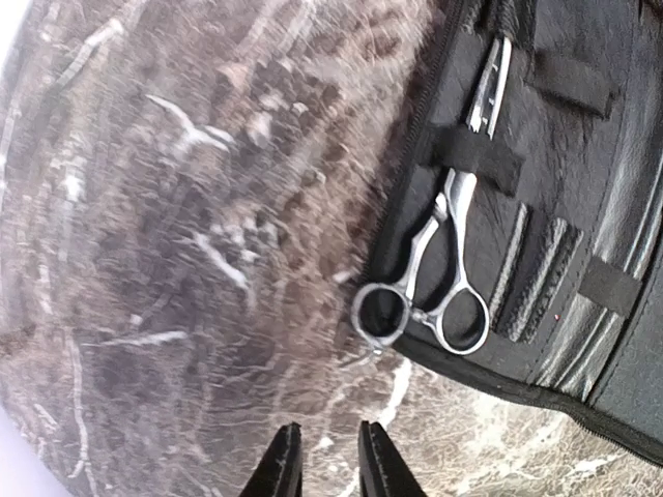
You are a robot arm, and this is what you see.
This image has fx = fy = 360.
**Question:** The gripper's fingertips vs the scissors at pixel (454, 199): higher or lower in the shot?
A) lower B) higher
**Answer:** A)

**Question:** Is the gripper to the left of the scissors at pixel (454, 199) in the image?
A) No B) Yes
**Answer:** B)

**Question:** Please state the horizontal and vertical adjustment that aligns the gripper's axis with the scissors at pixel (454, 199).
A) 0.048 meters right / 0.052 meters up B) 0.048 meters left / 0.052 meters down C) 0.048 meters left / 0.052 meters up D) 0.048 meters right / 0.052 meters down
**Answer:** A)

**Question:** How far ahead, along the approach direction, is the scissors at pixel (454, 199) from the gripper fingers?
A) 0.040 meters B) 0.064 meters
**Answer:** B)

